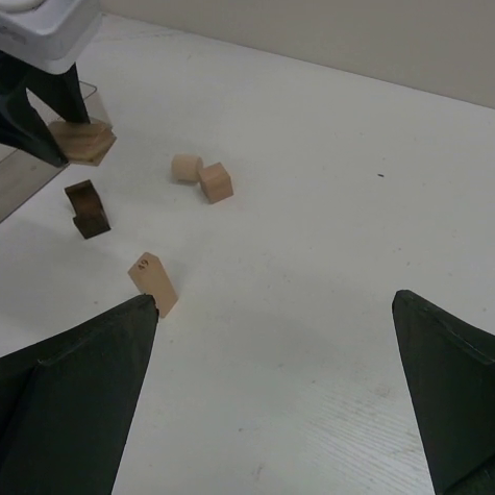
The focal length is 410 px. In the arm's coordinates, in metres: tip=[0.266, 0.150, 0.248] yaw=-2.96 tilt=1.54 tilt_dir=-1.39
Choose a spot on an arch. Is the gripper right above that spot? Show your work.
Arch: at (87, 207)
Going straight down, the gripper lands at: (291, 449)
Offset right in the picture ≈ -0.230 m
Offset up in the picture ≈ 0.250 m
Picture right, in the arm's axes = (cos(yaw), sin(yaw)) = (cos(-2.96), sin(-2.96)) = (-0.984, -0.181)
Picture up, in the arm's axes = (-sin(yaw), cos(yaw)) = (0.181, -0.984)
Move = offset right × picture right + offset up × picture up = -0.230 × (-0.984, -0.181) + 0.250 × (0.181, -0.984) = (0.272, -0.204) m
Goal = tip + move = (0.266, 0.150) + (0.272, -0.204) = (0.538, -0.054) m
Distance to move = √(0.272² + (-0.204)²) = 0.340 m
Lined up (within 0.02 m)? 0.340 ≥ 0.02, so no
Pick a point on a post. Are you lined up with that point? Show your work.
Post: at (153, 283)
Going straight down, the gripper lands at: (291, 449)
Offset right in the picture ≈ -0.118 m
Offset up in the picture ≈ 0.122 m
Picture right, in the arm's axes = (cos(yaw), sin(yaw)) = (cos(-2.96), sin(-2.96)) = (-0.984, -0.181)
Picture up, in the arm's axes = (-sin(yaw), cos(yaw)) = (0.181, -0.984)
Move = offset right × picture right + offset up × picture up = -0.118 × (-0.984, -0.181) + 0.122 × (0.181, -0.984) = (0.138, -0.099) m
Goal = tip + move = (0.266, 0.150) + (0.138, -0.099) = (0.404, 0.051) m
Distance to move = √(0.138² + (-0.099)²) = 0.170 m
Lined up (within 0.02 m)? 0.170 ≥ 0.02, so no
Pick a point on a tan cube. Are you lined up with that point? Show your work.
Tan cube: at (216, 182)
Going straight down, the gripper lands at: (291, 449)
Offset right in the picture ≈ -0.081 m
Offset up in the picture ≈ 0.269 m
Picture right, in the arm's axes = (cos(yaw), sin(yaw)) = (cos(-2.96), sin(-2.96)) = (-0.984, -0.181)
Picture up, in the arm's axes = (-sin(yaw), cos(yaw)) = (0.181, -0.984)
Move = offset right × picture right + offset up × picture up = -0.081 × (-0.984, -0.181) + 0.269 × (0.181, -0.984) = (0.128, -0.250) m
Goal = tip + move = (0.266, 0.150) + (0.128, -0.250) = (0.394, -0.100) m
Distance to move = √(0.128² + (-0.250)²) = 0.281 m
Lined up (within 0.02 m)? 0.281 ≥ 0.02, so no
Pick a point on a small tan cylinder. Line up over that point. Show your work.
Small tan cylinder: at (186, 168)
Going straight down, the gripper lands at: (291, 449)
Offset right in the picture ≈ -0.120 m
Offset up in the picture ≈ 0.299 m
Picture right, in the arm's axes = (cos(yaw), sin(yaw)) = (cos(-2.96), sin(-2.96)) = (-0.984, -0.181)
Picture up, in the arm's axes = (-sin(yaw), cos(yaw)) = (0.181, -0.984)
Move = offset right × picture right + offset up × picture up = -0.120 × (-0.984, -0.181) + 0.299 × (0.181, -0.984) = (0.172, -0.272) m
Goal = tip + move = (0.266, 0.150) + (0.172, -0.272) = (0.438, -0.122) m
Distance to move = √(0.172² + (-0.272)²) = 0.322 m
Lined up to begin with (within 0.02 m)? 0.322 ≥ 0.02, so no
